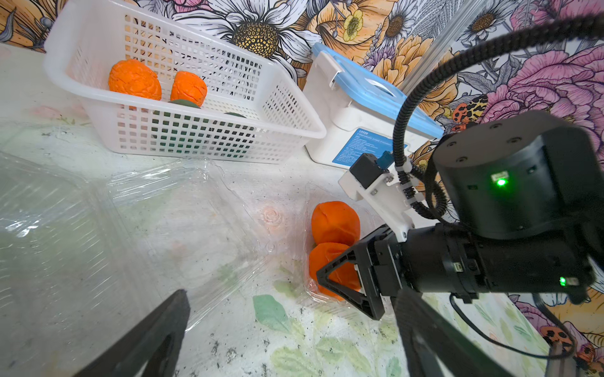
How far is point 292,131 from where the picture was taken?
0.33m

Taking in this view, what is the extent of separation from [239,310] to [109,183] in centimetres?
20.5

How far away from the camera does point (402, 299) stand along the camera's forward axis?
3.65 inches

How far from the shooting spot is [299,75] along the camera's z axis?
57.2 cm

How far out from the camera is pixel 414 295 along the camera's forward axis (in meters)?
0.09

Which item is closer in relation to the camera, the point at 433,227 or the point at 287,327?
the point at 433,227

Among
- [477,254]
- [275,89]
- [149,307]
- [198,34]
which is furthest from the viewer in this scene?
[275,89]

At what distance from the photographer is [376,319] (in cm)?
20.5

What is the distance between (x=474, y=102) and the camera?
0.63 metres

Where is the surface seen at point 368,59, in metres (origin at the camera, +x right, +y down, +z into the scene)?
(0.217, -0.343, 0.628)

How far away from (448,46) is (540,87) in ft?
0.87

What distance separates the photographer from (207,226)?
0.889 feet

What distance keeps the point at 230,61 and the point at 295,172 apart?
26.4cm

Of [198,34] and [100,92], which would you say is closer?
[100,92]

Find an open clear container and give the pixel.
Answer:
[314,293]

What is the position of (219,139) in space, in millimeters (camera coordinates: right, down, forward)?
(-111, -59, 310)

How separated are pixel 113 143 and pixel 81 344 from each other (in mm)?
201

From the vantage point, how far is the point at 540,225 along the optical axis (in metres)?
0.13
